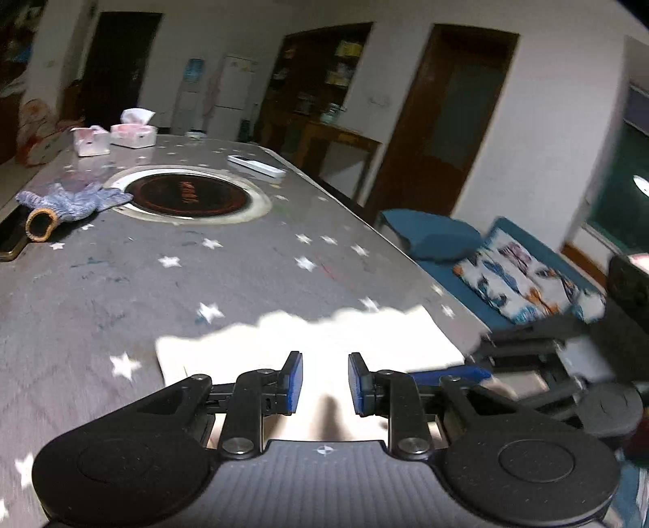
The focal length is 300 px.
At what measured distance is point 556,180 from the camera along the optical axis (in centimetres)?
130.0

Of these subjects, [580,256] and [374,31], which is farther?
[374,31]

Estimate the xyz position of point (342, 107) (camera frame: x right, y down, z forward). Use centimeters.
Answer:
(16.5, -179.5, 265.8)

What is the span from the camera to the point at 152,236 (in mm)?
318

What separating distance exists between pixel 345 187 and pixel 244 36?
10.641 feet

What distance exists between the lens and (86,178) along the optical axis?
398 mm

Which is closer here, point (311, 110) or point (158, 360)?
point (158, 360)

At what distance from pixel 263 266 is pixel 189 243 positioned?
0.096 metres

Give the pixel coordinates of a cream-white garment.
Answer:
(316, 341)

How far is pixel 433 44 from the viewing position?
176.8 cm

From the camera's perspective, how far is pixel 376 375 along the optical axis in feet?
0.376

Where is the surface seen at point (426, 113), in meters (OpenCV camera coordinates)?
(0.855, -1.460, 2.155)

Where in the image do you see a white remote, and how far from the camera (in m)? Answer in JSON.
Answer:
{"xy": [256, 165], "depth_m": 0.692}

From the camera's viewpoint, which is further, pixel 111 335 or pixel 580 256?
pixel 580 256

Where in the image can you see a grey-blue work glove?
(73, 199)

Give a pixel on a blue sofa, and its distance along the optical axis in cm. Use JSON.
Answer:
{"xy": [441, 237], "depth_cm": 134.2}

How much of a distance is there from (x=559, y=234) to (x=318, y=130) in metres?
1.821

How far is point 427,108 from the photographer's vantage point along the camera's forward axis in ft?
6.982

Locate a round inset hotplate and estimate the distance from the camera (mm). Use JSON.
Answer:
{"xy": [187, 195], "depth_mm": 463}

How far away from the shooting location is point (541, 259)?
4.319 feet

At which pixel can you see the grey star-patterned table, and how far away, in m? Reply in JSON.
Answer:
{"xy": [162, 284], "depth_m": 0.256}

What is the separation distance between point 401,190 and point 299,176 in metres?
1.964

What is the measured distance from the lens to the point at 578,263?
1.363 metres
